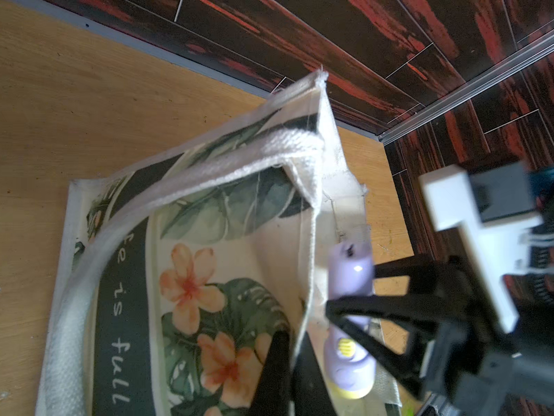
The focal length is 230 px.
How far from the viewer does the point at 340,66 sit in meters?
0.499

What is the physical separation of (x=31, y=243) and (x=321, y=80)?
0.311m

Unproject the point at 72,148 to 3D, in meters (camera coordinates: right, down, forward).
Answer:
(-0.243, -0.066, 0.286)

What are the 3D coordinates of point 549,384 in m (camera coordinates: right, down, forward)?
(0.149, 0.090, 0.120)

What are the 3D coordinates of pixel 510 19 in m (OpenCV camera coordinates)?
(0.486, -0.367, 0.467)

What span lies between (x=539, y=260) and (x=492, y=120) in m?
0.727

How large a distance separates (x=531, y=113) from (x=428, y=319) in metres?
0.774

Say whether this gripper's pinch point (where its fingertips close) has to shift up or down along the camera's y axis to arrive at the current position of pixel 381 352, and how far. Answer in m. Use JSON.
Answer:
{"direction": "down", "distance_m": 0.038}

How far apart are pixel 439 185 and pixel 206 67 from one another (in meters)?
0.453

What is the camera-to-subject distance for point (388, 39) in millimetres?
454

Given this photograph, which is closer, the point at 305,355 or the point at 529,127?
the point at 305,355

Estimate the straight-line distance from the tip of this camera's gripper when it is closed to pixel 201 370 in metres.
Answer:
0.046

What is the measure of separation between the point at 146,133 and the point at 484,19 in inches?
26.23

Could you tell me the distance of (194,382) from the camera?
11.1cm

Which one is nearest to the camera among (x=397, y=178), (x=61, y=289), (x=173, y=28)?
(x=61, y=289)

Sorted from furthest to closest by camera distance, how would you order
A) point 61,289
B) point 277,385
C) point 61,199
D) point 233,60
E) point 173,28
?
1. point 233,60
2. point 173,28
3. point 61,199
4. point 61,289
5. point 277,385

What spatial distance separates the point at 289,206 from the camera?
0.320 ft

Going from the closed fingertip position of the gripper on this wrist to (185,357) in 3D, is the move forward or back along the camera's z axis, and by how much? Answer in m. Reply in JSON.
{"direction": "forward", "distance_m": 0.021}

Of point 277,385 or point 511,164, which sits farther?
point 511,164

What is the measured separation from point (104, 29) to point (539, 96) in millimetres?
938

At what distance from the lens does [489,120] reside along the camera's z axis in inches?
24.90

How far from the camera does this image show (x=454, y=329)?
0.415ft

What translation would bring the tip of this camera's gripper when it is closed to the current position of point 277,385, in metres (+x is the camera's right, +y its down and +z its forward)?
(-0.003, -0.006, -0.031)

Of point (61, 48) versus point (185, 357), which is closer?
point (185, 357)

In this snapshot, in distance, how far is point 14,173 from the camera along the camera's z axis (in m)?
0.250

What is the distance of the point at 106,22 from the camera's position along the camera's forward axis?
0.344 m

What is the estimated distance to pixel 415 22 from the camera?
430mm
